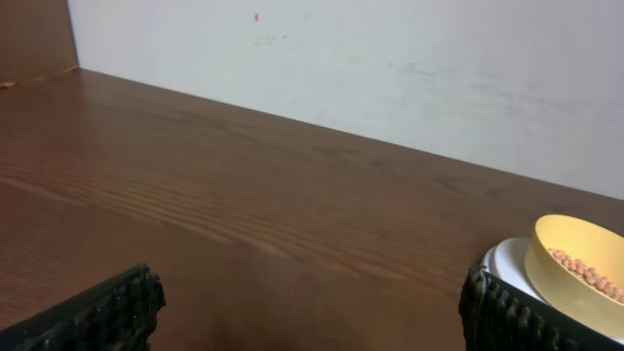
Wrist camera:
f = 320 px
(1) Distance from the end of the fingers to the bowl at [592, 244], please. Measure in inches. A rough figure will do.
Solution: The distance separating the bowl from the fingertips is 15 inches.
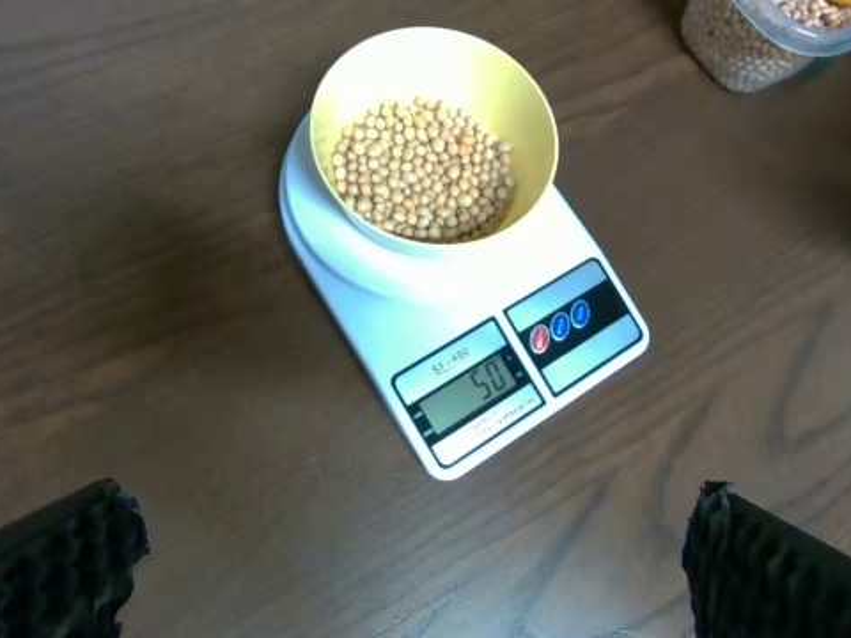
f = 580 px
(2) Distance from the end of the fingers to the white scale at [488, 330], please. Measure in inches. A rough figure will do.
Solution: The distance separating the white scale from the fingertips is 9 inches.
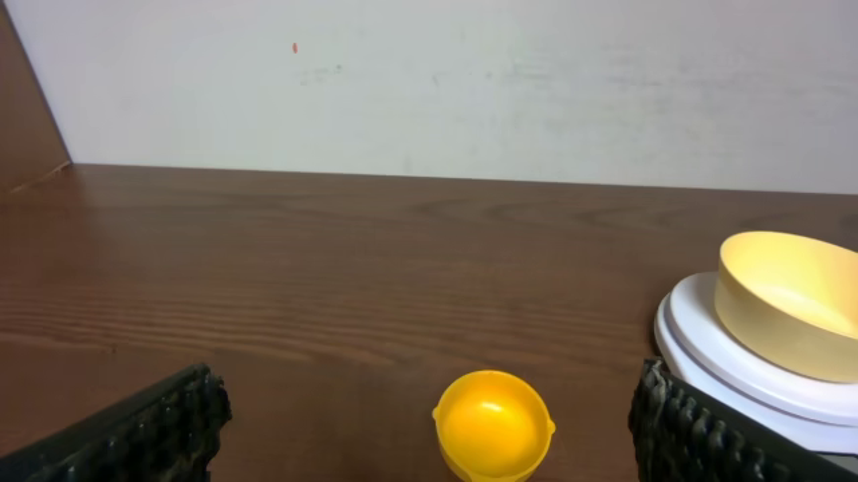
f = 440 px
(3) Distance from the end of the fingers to the scale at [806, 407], please. Measure in inches. A rough figure will do.
Solution: The distance separating the scale from the fingertips is 11 inches.
